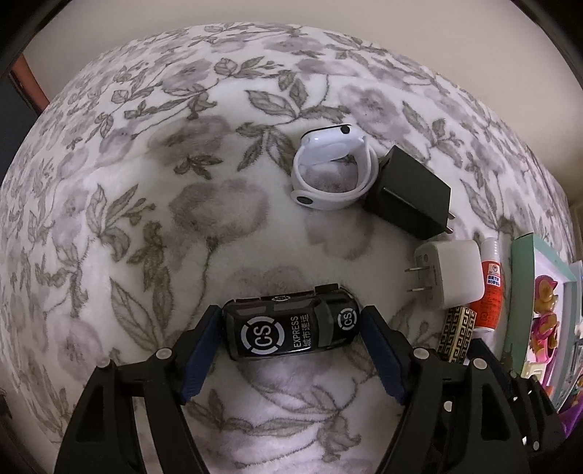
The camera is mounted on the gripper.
Need depth of the floral blanket at x=145, y=181 from the camera.
13.7 cm.
What depth does the camera see pixel x=253, y=245 at?
13.0 cm.
What's the z-distance of pixel x=373, y=352 from the camera?
9.3 cm.
Order pixel x=243, y=375 and pixel x=200, y=106 by distance to the camera: which is closest?
Pixel x=243, y=375.
